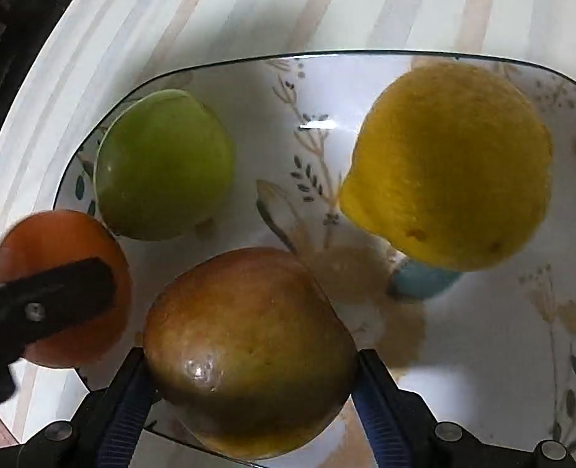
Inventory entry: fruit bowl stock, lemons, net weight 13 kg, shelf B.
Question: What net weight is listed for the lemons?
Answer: 13 kg

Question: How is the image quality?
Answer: Somewhat soft, with slight blur

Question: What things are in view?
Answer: A green fruit, a yellow fruit, a reddish-brown fruit, an orange-red fruit, a floral dish, a striped surface and black gripper parts are in view.

Question: In this picture, how far from the camera is the point at column 462, row 448?
Answer: 0.065 m

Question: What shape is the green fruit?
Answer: The green fruit is roughly round.

